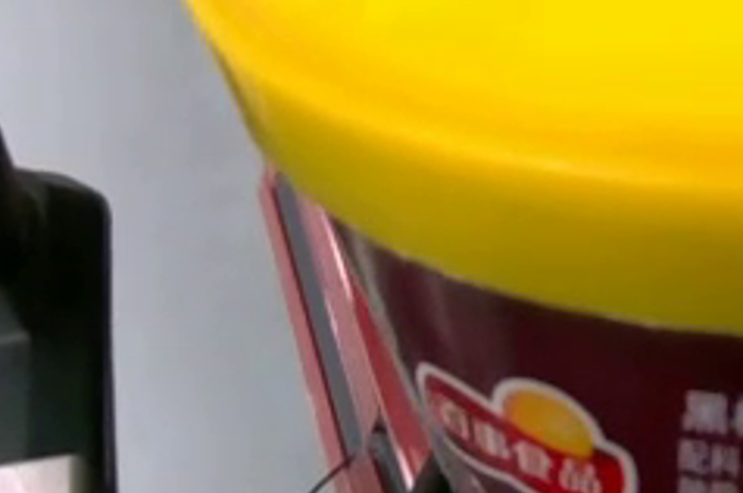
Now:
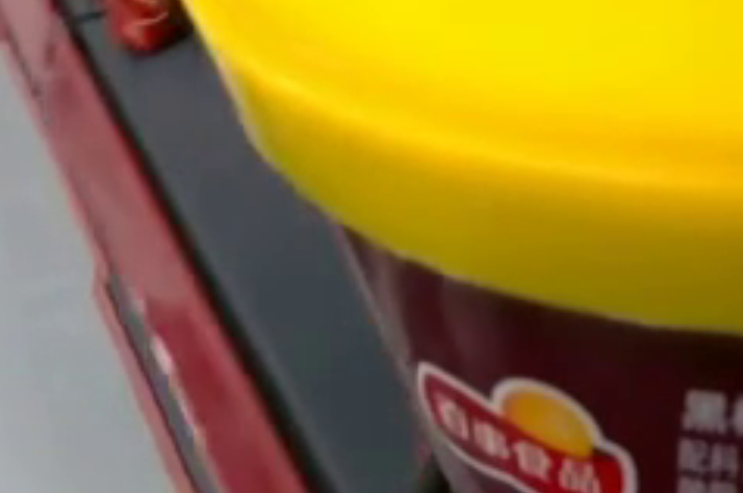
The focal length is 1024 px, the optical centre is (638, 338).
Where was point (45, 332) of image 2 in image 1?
[215, 226]
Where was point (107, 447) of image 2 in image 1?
[258, 345]
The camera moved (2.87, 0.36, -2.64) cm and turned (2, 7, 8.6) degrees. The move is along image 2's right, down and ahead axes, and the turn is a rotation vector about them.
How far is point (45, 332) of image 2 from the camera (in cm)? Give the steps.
In image 1: (215, 226)
Lens distortion: small
Without the rotation = (215, 226) rotated by (-2, -7, -8.6) degrees = (51, 334)
Parallax in x = 51 - 45 = 6 px, too small to triangulate
Depth by eye ≈ 167.6 cm
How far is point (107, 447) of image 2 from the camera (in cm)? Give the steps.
In image 1: (258, 345)
Lens distortion: small
Without the rotation = (258, 345) rotated by (-2, -7, -8.6) degrees = (116, 452)
Parallax in x = 116 - 107 = 9 px, too small to triangulate
Depth by eye ≈ 153.0 cm
